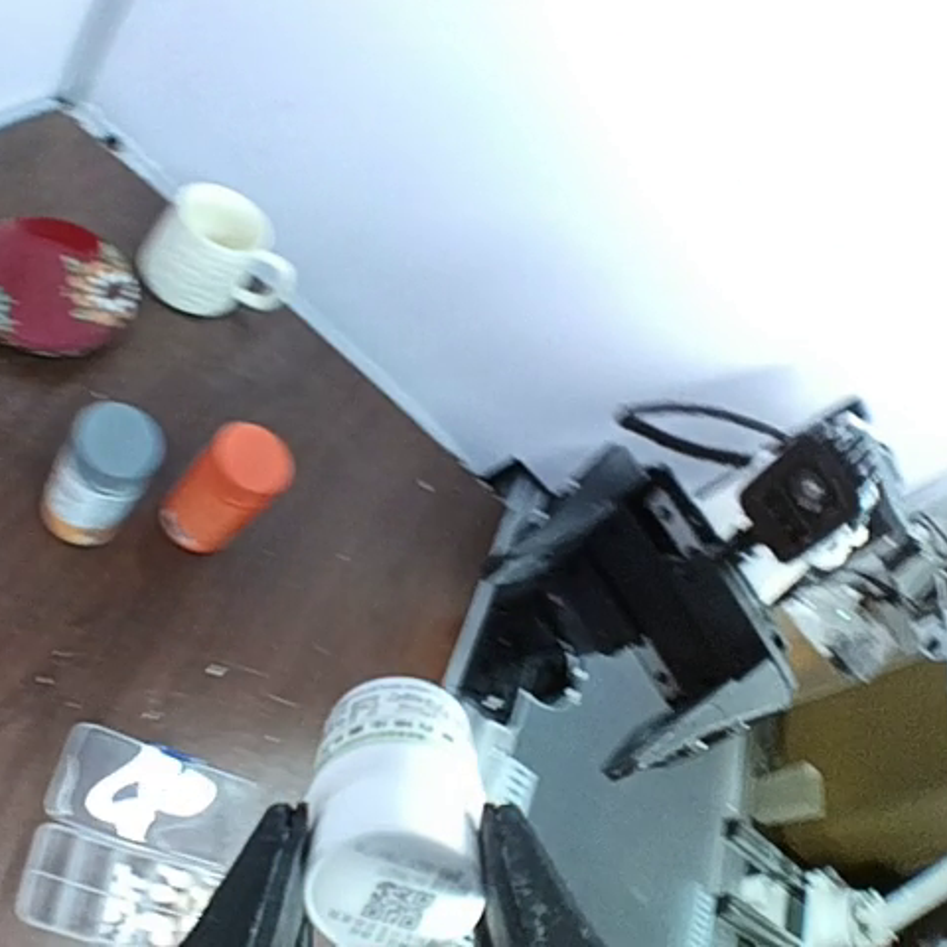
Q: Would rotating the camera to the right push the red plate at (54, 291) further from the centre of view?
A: yes
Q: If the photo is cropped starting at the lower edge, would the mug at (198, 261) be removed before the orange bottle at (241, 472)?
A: no
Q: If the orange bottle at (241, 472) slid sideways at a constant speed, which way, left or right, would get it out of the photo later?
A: right
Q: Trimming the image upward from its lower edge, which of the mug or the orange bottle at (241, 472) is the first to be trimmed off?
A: the orange bottle
